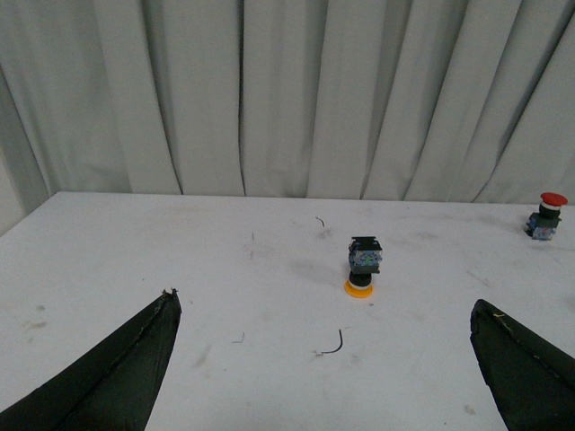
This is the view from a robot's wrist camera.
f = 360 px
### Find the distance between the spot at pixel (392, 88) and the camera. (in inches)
22.3

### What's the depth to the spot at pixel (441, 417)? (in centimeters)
33.8

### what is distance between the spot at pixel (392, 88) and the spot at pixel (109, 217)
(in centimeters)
52.4

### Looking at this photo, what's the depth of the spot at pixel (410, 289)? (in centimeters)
49.4

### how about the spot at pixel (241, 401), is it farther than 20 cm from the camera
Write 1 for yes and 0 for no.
1

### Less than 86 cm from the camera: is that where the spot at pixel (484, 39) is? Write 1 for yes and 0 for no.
1

